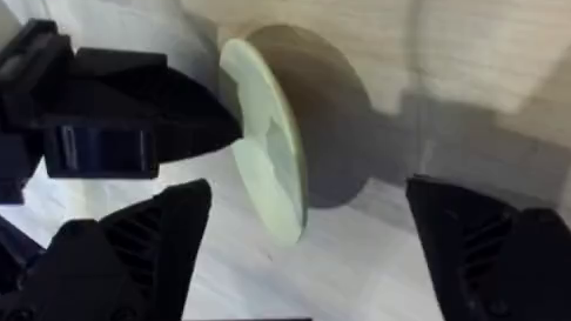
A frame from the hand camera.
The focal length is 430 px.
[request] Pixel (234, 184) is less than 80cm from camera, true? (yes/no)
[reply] Yes.
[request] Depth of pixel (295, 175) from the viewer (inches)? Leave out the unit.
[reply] 7.6
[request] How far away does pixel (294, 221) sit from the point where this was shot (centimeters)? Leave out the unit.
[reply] 21.5
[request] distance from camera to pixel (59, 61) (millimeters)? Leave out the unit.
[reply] 230
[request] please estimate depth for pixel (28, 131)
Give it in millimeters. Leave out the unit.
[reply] 208
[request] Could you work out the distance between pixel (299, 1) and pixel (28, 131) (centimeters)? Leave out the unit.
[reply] 14.4
